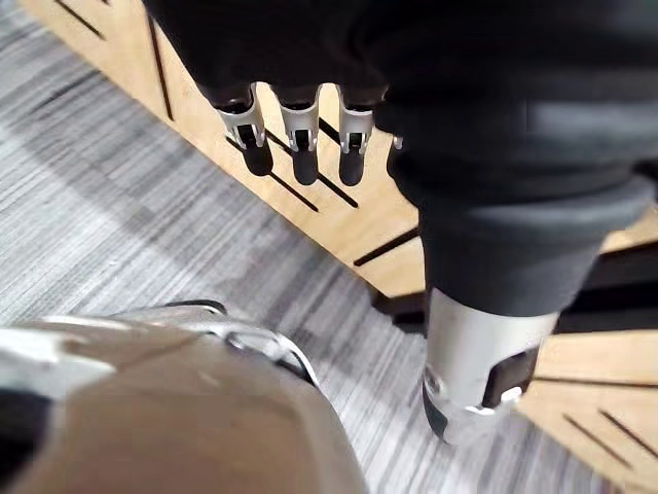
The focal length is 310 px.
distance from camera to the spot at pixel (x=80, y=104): 67.2 centimeters
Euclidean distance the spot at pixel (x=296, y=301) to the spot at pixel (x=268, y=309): 6.2 centimeters
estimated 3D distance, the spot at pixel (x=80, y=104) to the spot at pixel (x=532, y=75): 91.1 centimeters
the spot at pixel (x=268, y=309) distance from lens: 66.3 centimeters
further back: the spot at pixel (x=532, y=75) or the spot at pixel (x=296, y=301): The spot at pixel (x=296, y=301)
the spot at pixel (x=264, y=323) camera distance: 65.3 centimeters
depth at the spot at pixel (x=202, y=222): 67.6 centimeters
